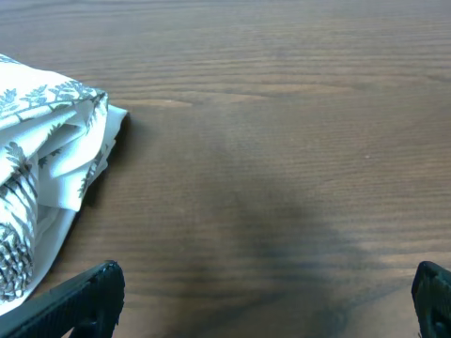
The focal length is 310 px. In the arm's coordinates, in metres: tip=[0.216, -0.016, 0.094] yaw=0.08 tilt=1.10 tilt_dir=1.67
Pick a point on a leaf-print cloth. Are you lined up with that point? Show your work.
Leaf-print cloth: pixel (40, 121)
Where the gripper would land if lowered vertically: (265, 332)
Error right in the image ~ -0.119 m
Error up in the image ~ 0.086 m
Image right, in the arm's axes = (cos(yaw), sin(yaw)) = (cos(0.08), sin(0.08)) = (0.997, 0.080)
Image up, in the arm's axes = (-sin(yaw), cos(yaw)) = (-0.080, 0.997)
Move = error right * image right + error up * image up = -0.119 * (0.997, 0.080) + 0.086 * (-0.080, 0.997) = (-0.126, 0.076) m
New position = tip + move = (0.216, -0.016) + (-0.126, 0.076) = (0.090, 0.060) m
Distance to move = sqrt((-0.126)**2 + 0.076**2) = 0.147 m
Lined up (within 0.02 m)? 0.147 >= 0.02, so no
